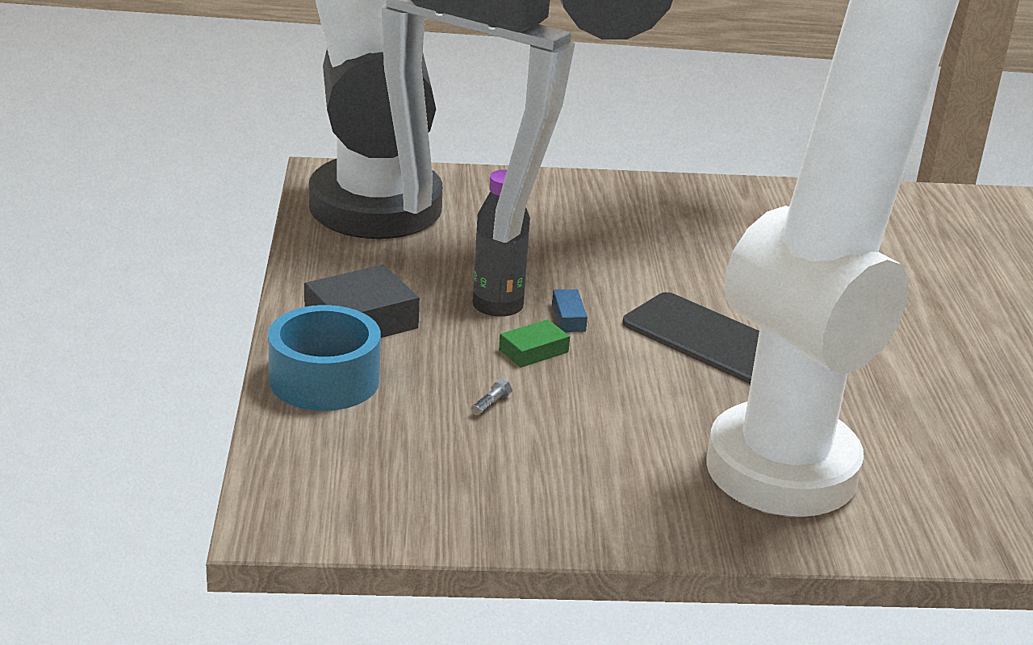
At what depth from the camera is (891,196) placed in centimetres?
113.7

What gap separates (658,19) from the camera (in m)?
1.399

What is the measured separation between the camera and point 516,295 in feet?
4.818

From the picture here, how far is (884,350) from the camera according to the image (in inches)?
57.68

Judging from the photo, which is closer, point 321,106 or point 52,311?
point 52,311

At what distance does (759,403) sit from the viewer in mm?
1228

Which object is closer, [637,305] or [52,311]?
[637,305]

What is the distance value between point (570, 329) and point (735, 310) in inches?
10.32

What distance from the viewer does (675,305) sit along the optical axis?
4.911 ft

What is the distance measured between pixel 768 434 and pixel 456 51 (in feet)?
11.175

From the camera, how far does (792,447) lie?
122.7 centimetres

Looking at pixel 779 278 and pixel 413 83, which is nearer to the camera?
pixel 413 83

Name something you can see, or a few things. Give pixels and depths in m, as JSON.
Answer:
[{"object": "box", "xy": [369, 297], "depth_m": 1.420}, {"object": "block", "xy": [533, 343], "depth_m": 1.401}]

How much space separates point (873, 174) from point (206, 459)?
1.834 metres

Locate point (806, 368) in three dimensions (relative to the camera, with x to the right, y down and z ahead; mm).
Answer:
(222, 35, 1189)

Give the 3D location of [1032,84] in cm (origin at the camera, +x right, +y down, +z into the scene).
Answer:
(151.5, -70.0, 456.5)

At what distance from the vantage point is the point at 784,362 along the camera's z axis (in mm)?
1194

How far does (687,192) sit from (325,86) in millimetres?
429
